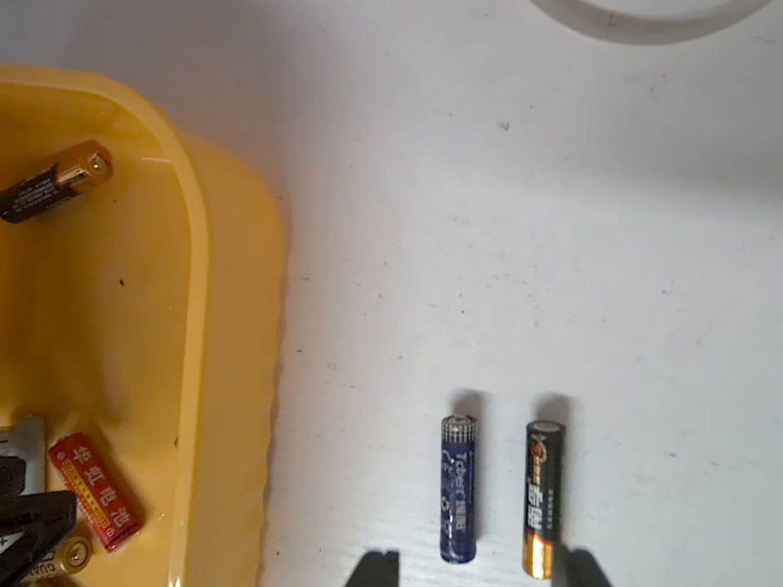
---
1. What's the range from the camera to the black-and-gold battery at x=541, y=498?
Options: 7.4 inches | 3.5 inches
7.4 inches
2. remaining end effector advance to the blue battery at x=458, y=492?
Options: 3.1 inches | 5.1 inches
3.1 inches
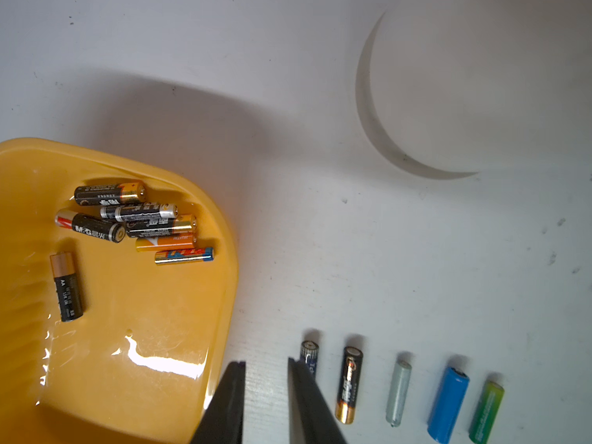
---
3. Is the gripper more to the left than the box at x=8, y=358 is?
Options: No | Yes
No
